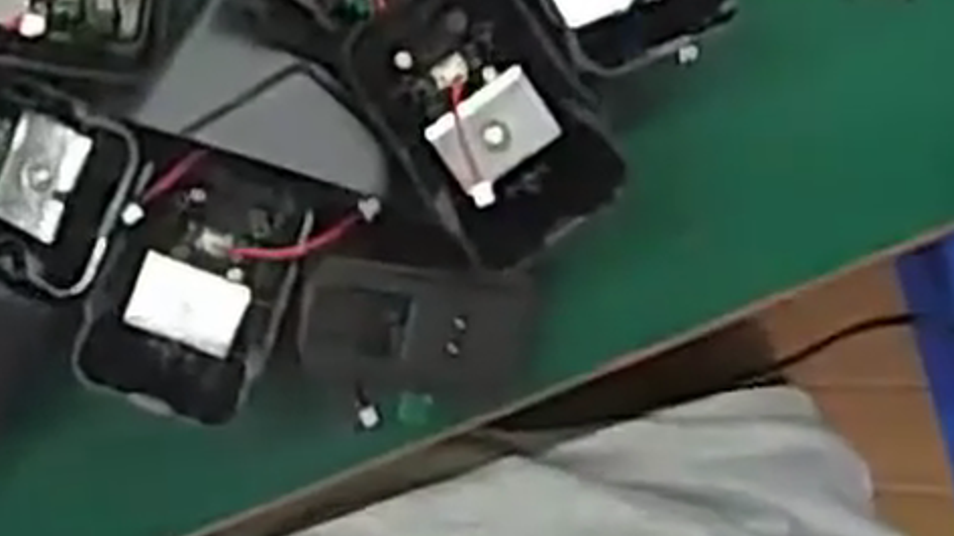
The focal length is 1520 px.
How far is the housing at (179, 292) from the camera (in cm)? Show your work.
Endpoints: (237, 163), (155, 412)
Actual size ≈ 6.6 cm
Size in the image = √((237 - 155)² + (412 - 163)²) = 262 px
Distance = focal length × actual size / size in the image = 1520 × 6.6 / 262 = 38.3 cm
